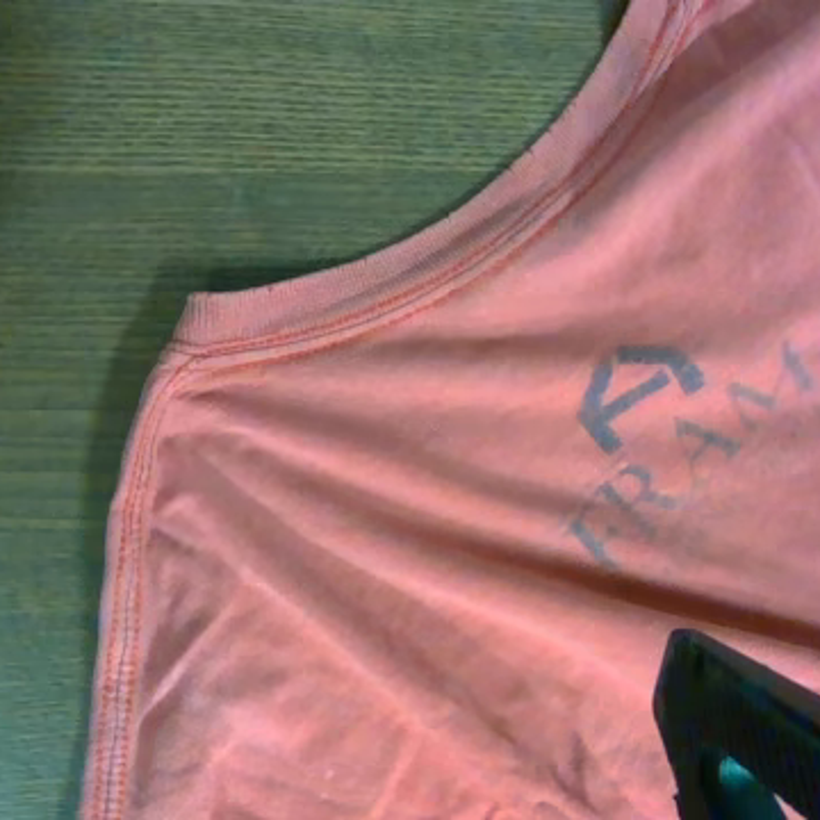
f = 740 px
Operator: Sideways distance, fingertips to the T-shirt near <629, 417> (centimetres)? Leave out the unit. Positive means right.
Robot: +10.3
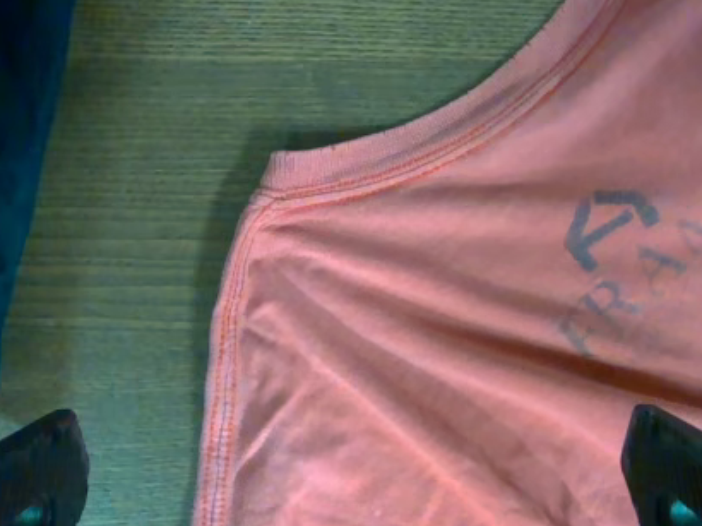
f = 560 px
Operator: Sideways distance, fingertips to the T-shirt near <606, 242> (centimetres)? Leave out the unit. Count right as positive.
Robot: +10.5
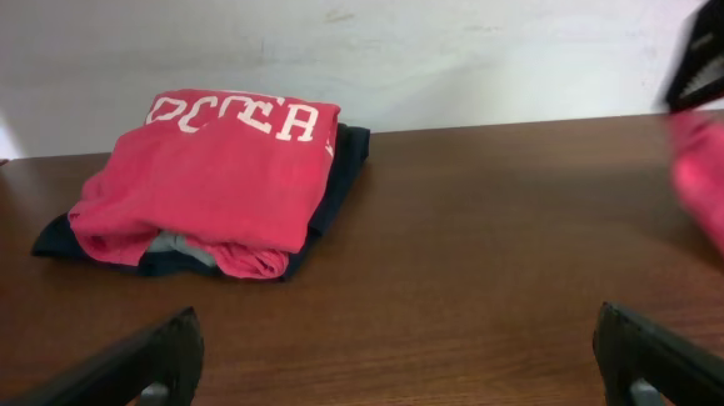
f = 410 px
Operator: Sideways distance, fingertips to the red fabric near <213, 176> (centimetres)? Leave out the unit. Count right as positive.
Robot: -15.9
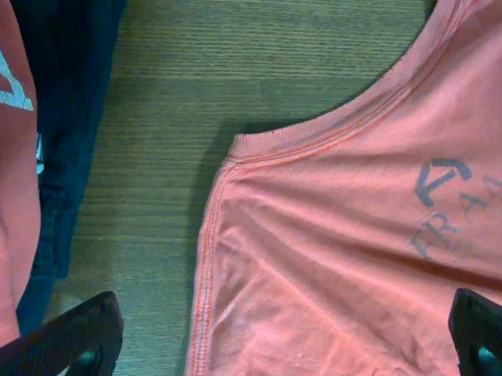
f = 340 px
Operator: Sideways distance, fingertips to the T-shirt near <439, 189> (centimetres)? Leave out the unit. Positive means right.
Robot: +10.5
